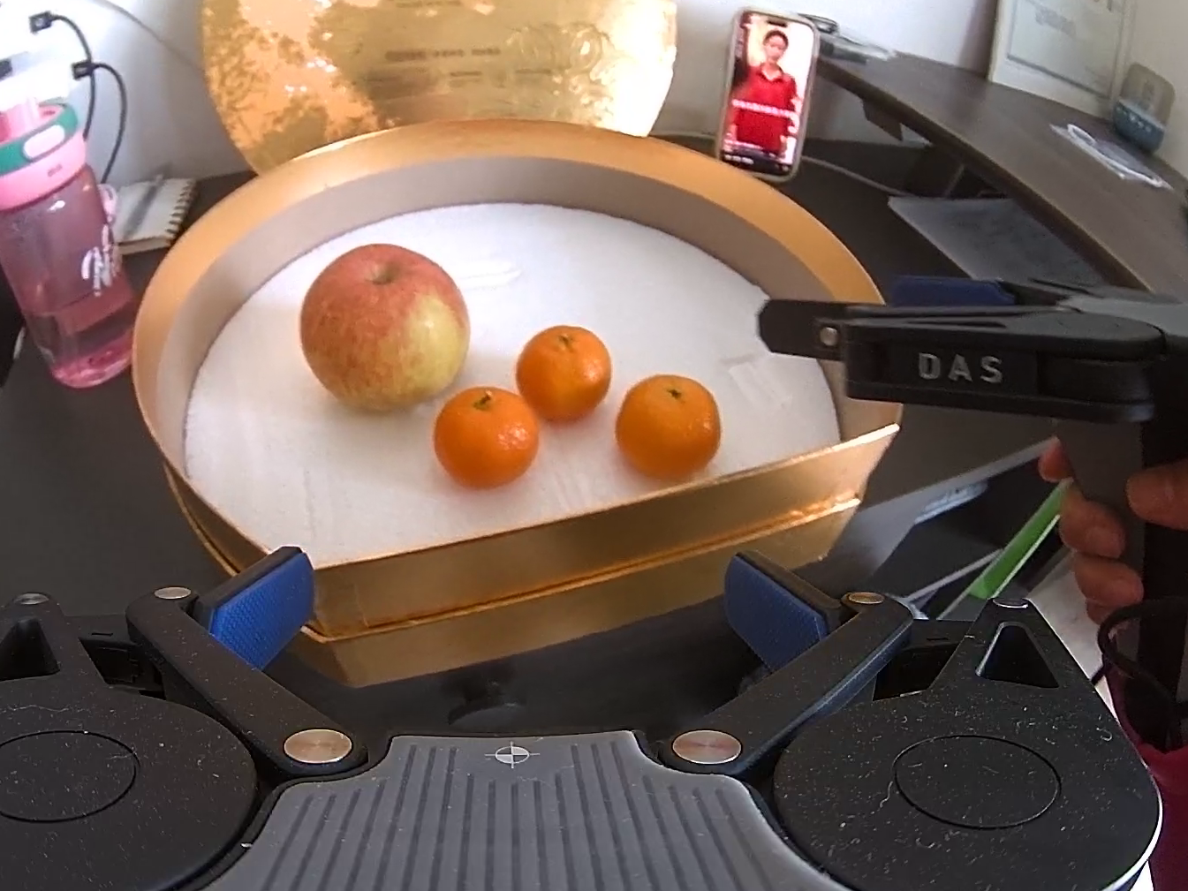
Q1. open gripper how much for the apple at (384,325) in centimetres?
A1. approx. 7.7 cm

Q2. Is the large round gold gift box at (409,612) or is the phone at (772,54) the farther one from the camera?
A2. the phone

